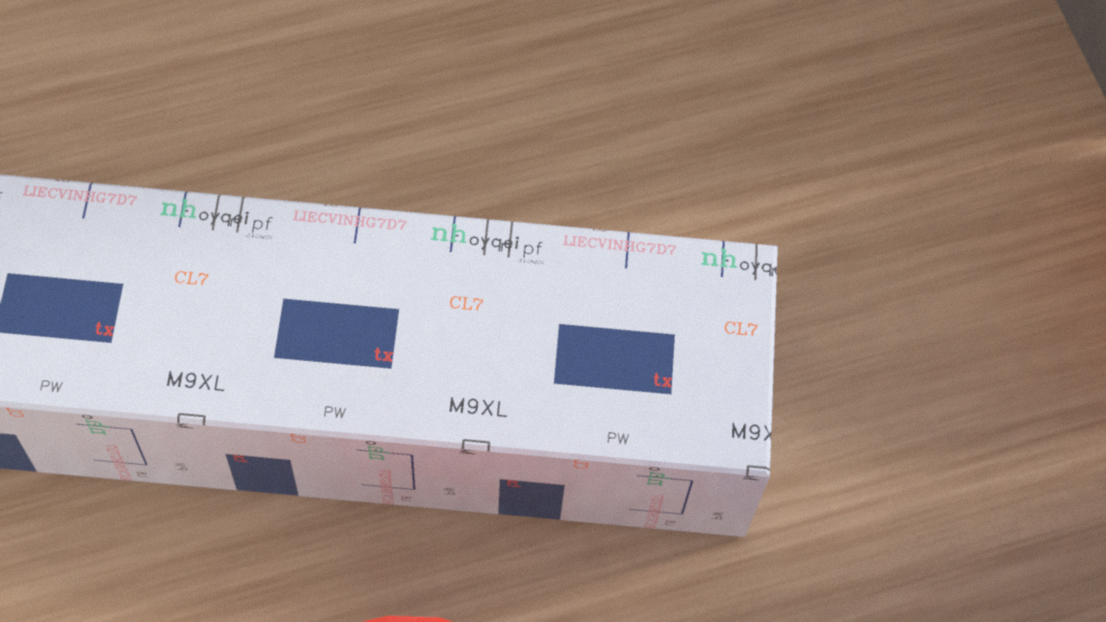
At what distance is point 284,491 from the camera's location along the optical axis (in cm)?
36.3

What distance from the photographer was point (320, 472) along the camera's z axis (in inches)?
13.85

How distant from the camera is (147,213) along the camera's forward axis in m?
0.35

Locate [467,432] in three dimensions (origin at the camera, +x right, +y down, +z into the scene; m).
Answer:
(-0.015, 0.022, 0.336)

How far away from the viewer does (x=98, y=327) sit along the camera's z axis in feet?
1.12

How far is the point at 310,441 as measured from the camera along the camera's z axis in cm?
33.8

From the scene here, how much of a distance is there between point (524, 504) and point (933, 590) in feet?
0.27

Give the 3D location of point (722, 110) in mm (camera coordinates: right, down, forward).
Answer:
(37, -44, 408)

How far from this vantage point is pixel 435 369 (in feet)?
1.12

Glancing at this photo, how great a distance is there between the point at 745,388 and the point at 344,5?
0.448ft

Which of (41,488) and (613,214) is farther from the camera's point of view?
(613,214)

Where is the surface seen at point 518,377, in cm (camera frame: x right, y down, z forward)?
(-0.6, 1.2, 34.1)

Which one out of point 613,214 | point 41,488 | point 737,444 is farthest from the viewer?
point 613,214

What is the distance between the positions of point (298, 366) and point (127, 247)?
41 mm

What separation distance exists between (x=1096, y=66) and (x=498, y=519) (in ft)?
0.55

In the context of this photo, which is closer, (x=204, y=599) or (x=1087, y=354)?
(x=204, y=599)

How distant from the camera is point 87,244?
0.35 metres

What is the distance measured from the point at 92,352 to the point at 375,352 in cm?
5.1

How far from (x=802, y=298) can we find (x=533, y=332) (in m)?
0.07

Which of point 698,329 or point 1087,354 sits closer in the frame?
point 698,329

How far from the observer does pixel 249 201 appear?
354mm

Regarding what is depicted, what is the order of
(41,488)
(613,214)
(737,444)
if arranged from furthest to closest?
(613,214) → (41,488) → (737,444)

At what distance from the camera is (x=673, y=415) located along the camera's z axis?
339 mm
